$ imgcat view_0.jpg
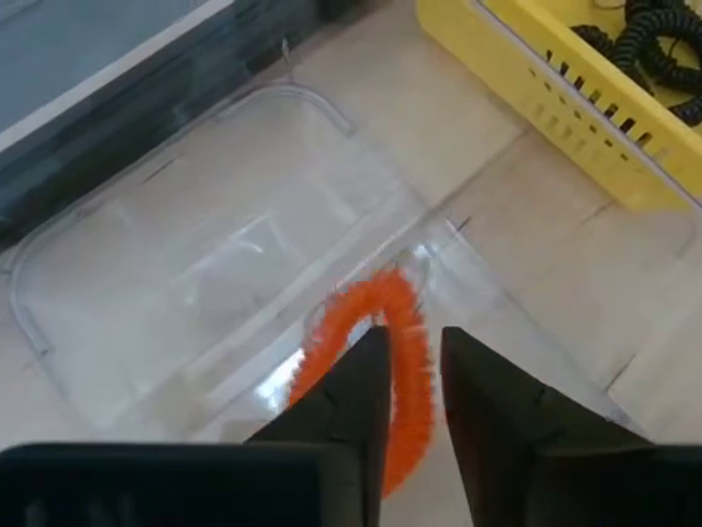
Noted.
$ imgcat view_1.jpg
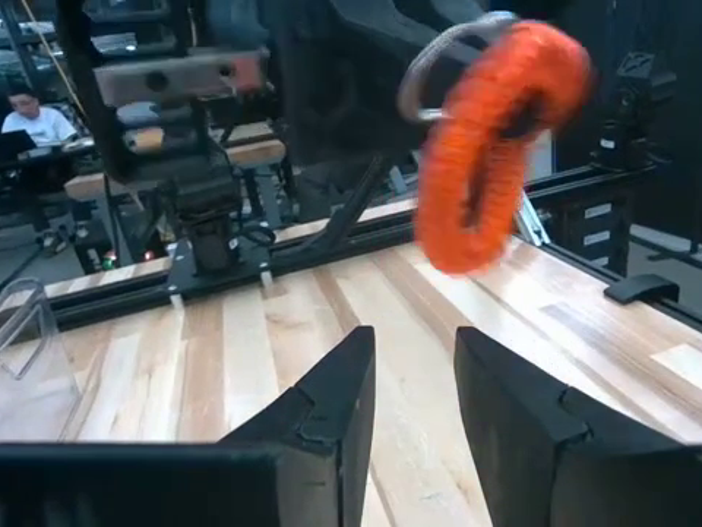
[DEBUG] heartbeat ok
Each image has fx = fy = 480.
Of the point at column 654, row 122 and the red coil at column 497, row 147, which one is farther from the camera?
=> point at column 654, row 122
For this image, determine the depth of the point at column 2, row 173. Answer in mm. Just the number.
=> 3466
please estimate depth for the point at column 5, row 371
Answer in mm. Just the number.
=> 316
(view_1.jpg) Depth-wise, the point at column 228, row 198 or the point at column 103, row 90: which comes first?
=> point at column 103, row 90
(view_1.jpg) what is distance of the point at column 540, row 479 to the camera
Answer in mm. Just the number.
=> 63
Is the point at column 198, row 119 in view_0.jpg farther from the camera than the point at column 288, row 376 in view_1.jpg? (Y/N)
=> N
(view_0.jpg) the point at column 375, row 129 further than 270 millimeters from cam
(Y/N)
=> N
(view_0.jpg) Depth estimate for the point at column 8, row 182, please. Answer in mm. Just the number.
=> 181
